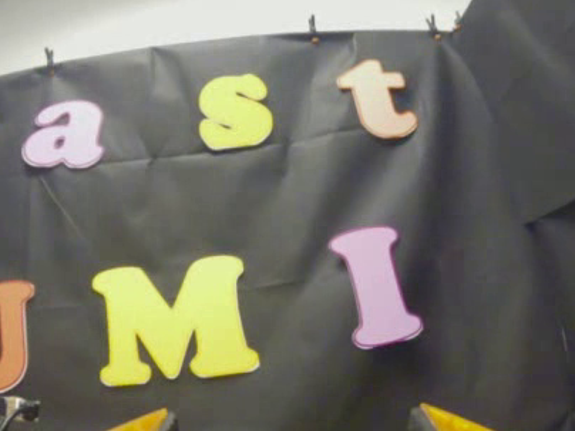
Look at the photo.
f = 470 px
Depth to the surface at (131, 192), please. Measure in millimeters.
1130
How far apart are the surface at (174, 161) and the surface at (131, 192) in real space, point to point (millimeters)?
148
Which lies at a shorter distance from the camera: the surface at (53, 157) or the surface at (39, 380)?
surface at (39, 380)
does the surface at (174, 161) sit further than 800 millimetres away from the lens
Yes
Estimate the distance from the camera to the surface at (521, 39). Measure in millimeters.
1039
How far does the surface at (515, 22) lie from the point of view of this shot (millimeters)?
1046
